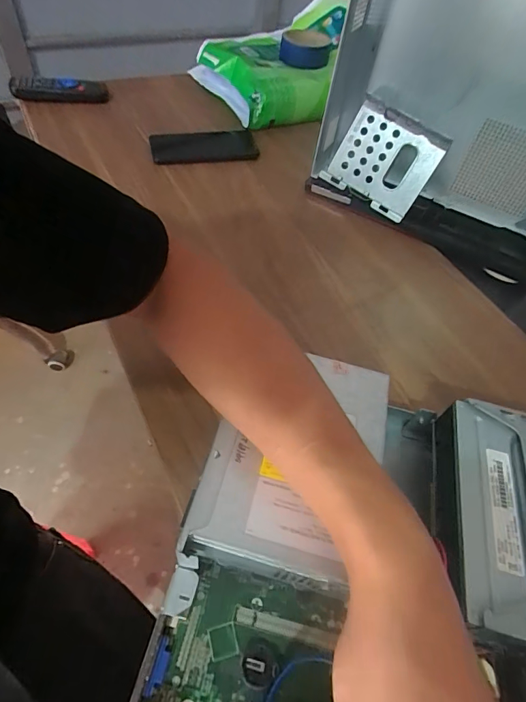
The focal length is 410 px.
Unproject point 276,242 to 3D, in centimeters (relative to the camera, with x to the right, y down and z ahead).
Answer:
(1.9, -14.4, 54.7)

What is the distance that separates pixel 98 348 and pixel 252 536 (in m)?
1.127

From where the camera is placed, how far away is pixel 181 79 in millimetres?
795

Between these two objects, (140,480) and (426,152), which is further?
(140,480)

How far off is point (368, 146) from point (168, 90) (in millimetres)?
424

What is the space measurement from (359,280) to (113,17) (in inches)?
41.59

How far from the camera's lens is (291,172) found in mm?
632

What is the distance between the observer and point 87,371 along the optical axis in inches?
47.52

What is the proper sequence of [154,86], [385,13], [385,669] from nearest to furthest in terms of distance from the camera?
[385,669] → [385,13] → [154,86]

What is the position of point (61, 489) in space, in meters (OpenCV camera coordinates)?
(-0.497, 0.341, 1.012)

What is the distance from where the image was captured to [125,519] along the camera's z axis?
3.238ft

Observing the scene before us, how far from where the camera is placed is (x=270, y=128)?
28.76 inches

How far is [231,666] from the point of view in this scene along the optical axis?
0.852ft

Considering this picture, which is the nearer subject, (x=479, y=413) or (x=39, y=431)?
(x=479, y=413)

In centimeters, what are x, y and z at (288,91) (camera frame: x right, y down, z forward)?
(4.4, -45.0, 71.1)

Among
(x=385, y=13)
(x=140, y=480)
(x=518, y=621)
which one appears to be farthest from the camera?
(x=140, y=480)

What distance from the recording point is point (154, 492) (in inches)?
40.04

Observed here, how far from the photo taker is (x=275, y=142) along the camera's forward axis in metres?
0.700

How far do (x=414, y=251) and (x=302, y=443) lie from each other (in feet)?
1.373

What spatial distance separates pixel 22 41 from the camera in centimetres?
102.0

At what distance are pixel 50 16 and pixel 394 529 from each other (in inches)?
53.65

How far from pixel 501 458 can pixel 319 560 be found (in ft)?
0.492

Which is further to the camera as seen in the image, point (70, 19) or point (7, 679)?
point (70, 19)
